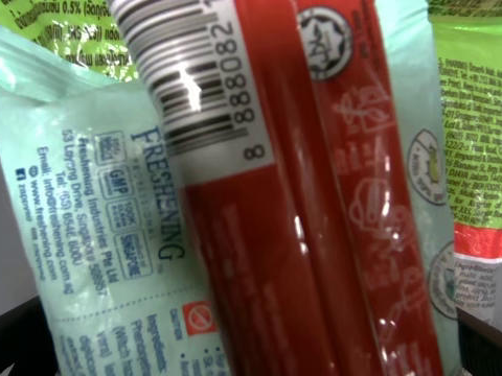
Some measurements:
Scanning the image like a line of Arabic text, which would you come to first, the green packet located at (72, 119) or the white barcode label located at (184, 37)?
the white barcode label
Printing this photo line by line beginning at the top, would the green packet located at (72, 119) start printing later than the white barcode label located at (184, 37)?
yes
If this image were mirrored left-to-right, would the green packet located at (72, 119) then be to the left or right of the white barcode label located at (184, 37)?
right
